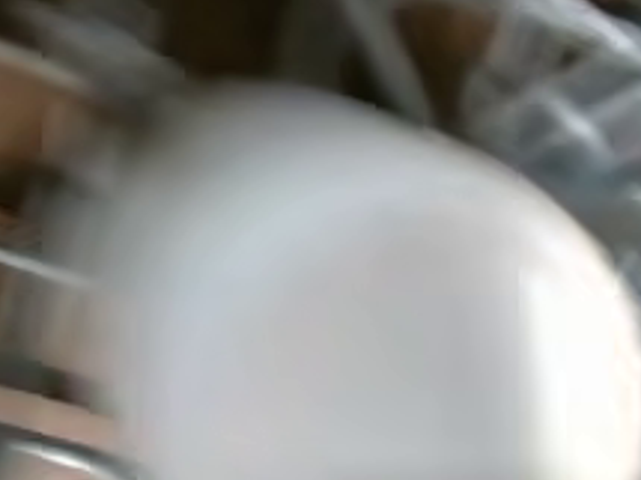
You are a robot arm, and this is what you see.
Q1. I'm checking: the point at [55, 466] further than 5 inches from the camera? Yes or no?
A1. yes

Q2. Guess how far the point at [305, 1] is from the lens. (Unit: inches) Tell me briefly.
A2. Estimated at 7.9 inches.

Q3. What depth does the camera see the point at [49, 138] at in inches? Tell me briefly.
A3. 7.6 inches.

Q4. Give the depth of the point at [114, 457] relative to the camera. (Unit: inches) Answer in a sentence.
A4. Its depth is about 7.9 inches.

